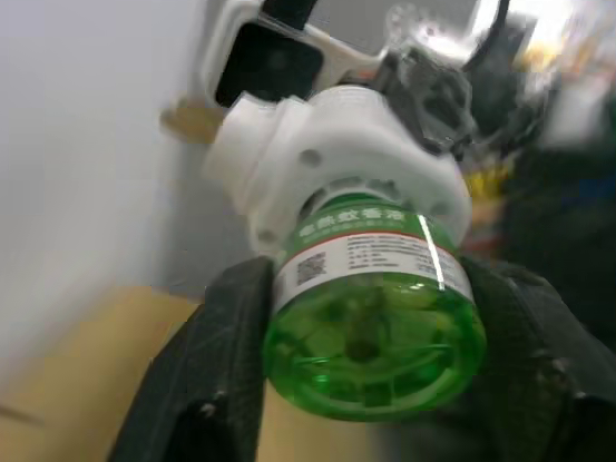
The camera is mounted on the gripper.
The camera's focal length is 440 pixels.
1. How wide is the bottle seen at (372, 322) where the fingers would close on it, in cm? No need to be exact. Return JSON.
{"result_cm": 4}
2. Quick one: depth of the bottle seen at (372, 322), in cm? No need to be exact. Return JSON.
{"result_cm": 8}
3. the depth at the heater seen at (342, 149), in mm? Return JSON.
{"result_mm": 109}
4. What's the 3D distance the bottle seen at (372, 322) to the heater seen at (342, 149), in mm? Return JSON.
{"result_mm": 48}
